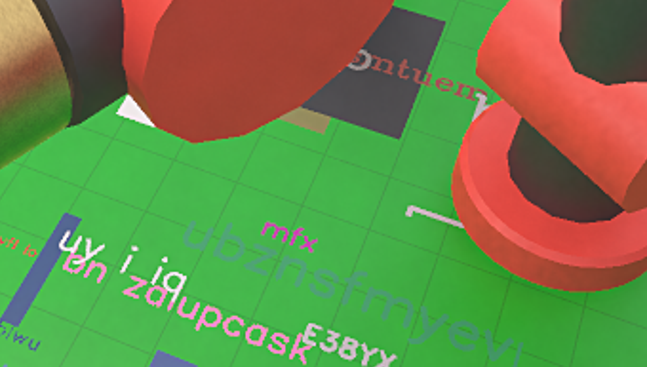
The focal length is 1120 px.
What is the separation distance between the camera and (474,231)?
2.295 feet

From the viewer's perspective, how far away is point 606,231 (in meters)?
0.682

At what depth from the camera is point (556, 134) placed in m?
0.622

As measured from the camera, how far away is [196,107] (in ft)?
1.106

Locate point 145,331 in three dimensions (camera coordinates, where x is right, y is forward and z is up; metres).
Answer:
(-0.102, 0.647, -0.085)

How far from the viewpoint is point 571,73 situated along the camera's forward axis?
0.599m

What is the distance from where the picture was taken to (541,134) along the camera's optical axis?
2.087ft

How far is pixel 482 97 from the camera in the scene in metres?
0.780

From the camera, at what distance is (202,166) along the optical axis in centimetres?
72.0

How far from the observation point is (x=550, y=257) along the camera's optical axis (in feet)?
2.201
